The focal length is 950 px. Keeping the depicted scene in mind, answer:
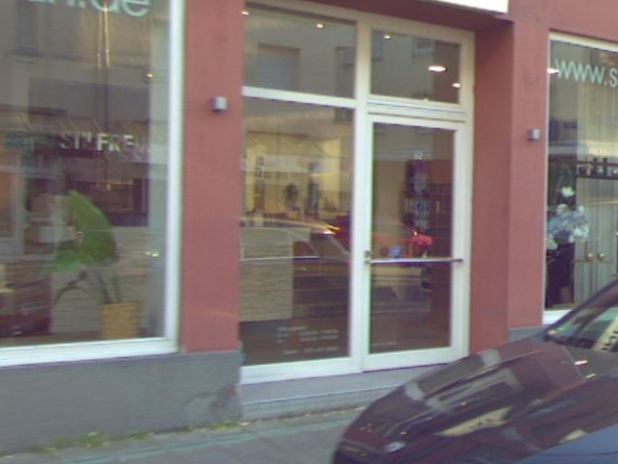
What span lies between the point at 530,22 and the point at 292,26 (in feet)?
7.13

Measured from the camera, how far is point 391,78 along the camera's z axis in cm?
1172

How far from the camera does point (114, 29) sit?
9558mm

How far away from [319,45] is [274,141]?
8.43m

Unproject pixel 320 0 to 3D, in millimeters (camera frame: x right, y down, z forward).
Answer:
(109, -1764, 7730)

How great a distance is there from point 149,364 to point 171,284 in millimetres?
534

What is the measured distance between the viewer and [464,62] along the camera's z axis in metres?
8.43

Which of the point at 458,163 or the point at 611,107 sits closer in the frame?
the point at 458,163

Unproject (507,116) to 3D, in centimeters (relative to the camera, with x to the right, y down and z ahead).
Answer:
(169, -95, 804)

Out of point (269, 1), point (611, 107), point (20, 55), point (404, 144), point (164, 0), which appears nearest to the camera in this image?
point (164, 0)

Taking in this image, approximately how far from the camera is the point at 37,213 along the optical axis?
980 centimetres

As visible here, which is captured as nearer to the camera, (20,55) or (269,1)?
(269,1)

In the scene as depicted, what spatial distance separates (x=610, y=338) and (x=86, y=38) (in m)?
7.28

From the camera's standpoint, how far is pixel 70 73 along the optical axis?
36.4ft

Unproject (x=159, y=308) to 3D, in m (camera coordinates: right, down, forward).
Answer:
(-0.99, 0.51, 7.04)

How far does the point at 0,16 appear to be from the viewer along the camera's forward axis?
915 centimetres

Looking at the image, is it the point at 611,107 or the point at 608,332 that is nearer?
the point at 608,332

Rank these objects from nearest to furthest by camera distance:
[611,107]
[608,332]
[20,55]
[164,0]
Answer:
[608,332] < [164,0] < [611,107] < [20,55]

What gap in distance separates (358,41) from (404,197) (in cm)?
467

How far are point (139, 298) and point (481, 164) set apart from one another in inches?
124

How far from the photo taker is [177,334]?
678 cm

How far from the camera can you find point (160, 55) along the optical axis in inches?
277

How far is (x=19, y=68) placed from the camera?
10.8 meters
